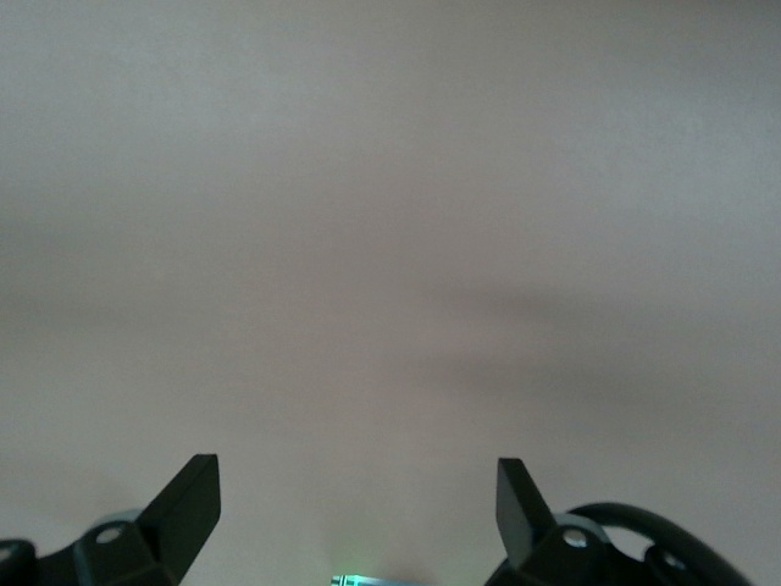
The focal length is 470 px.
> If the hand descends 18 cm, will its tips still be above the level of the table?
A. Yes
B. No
A. Yes
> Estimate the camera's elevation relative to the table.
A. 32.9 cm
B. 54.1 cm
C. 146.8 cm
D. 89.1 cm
B. 54.1 cm
